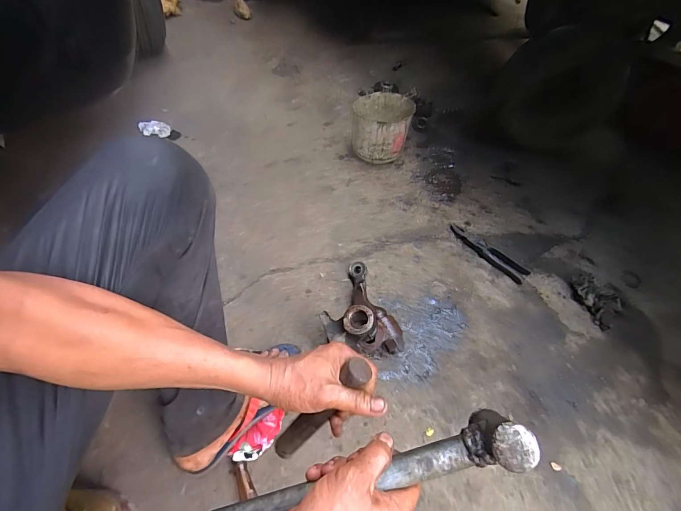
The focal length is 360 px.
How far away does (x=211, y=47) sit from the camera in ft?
4.34

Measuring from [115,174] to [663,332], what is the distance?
3.527 ft

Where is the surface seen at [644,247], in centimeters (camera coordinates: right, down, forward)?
(76.3, -2.0, 89.6)

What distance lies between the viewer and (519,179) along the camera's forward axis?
1.06 m

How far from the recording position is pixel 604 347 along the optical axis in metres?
0.78

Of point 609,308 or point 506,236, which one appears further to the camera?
point 506,236

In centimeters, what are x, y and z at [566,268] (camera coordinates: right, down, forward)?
(57.2, 3.2, 90.3)

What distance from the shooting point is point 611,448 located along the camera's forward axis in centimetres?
67.2

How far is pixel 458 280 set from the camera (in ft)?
2.80

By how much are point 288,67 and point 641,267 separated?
121.7cm

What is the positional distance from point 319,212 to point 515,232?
0.52 metres

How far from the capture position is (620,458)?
2.174ft

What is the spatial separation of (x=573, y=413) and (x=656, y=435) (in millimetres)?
161

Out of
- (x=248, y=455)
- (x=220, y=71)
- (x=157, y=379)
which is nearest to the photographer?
(x=157, y=379)

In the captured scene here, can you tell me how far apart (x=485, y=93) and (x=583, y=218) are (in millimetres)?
466

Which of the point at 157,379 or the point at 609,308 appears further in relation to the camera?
the point at 609,308

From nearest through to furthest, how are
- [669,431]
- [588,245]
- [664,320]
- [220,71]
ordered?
1. [669,431]
2. [664,320]
3. [588,245]
4. [220,71]

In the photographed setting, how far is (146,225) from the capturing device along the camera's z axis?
0.38 meters

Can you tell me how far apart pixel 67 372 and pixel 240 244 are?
574mm

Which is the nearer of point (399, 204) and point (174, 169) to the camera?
point (174, 169)

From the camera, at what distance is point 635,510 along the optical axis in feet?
2.03

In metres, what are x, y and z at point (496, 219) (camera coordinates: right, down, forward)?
(0.424, -0.099, 0.971)

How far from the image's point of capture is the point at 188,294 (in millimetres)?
463
